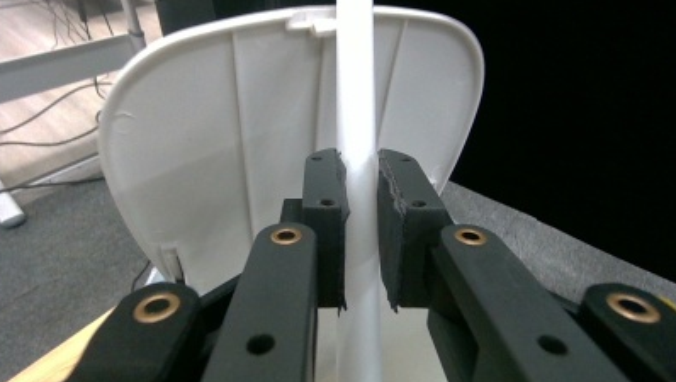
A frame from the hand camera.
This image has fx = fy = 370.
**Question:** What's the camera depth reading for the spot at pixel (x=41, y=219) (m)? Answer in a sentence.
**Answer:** The distance between the lens and the spot at pixel (x=41, y=219) is 1.28m.

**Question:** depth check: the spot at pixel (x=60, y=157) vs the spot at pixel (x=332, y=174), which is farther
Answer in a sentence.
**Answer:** Given the spot at pixel (x=60, y=157) and the spot at pixel (x=332, y=174), the farther one from the lens is the spot at pixel (x=60, y=157).

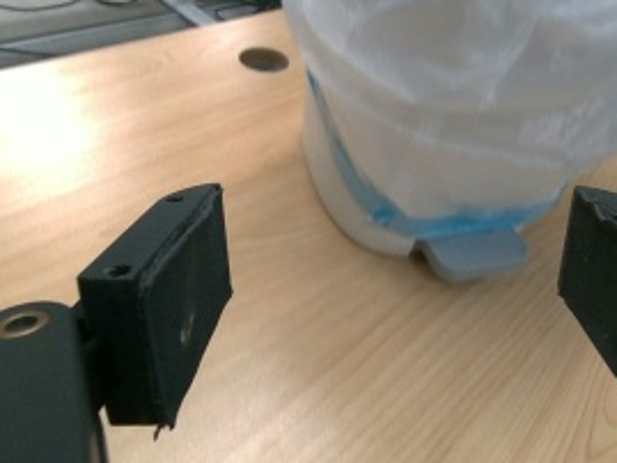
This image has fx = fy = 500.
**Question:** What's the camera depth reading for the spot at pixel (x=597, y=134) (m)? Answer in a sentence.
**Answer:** The distance between the lens and the spot at pixel (x=597, y=134) is 0.23m.

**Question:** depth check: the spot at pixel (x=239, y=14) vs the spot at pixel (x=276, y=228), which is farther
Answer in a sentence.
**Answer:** Given the spot at pixel (x=239, y=14) and the spot at pixel (x=276, y=228), the farther one from the lens is the spot at pixel (x=239, y=14).

